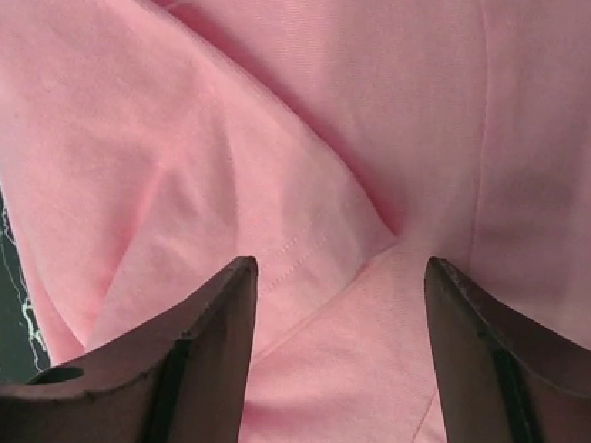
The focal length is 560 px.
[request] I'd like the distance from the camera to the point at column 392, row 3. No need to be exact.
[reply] Roughly 13 centimetres
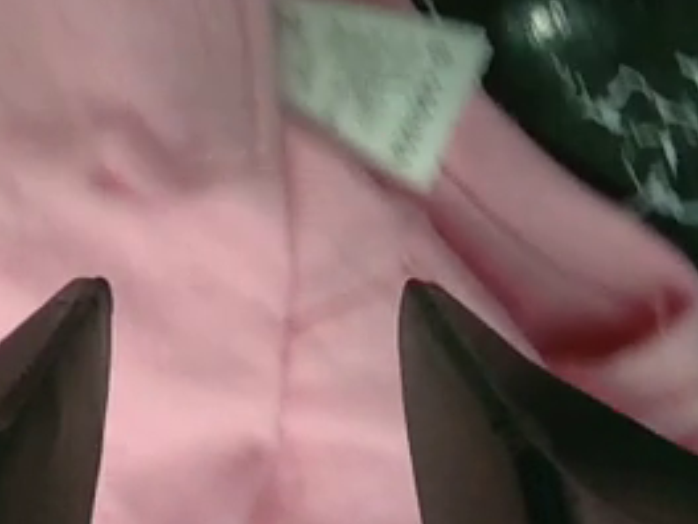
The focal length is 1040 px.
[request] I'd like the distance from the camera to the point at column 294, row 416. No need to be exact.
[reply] Roughly 21 centimetres
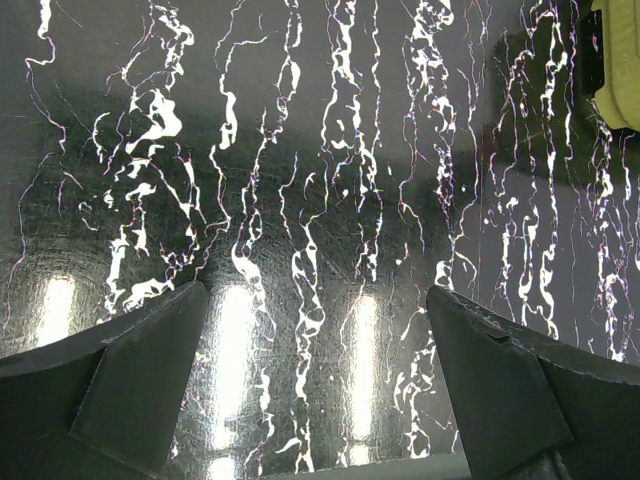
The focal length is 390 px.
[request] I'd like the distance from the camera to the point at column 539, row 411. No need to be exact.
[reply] Roughly 8 centimetres
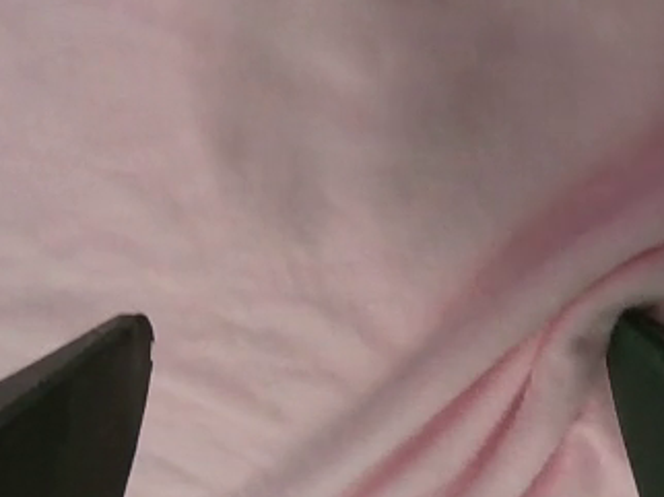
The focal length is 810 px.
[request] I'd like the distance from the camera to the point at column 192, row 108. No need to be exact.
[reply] Roughly 17 centimetres
